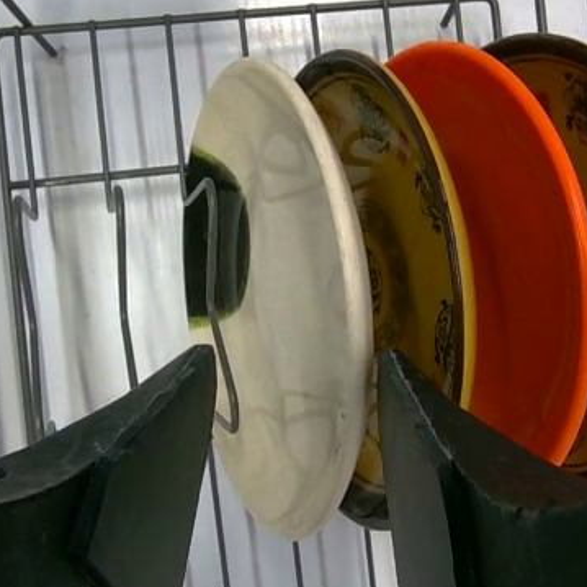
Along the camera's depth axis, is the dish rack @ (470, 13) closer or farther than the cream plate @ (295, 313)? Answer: farther
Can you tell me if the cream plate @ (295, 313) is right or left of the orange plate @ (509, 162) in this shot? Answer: left
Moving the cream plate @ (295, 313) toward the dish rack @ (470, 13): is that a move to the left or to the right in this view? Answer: right
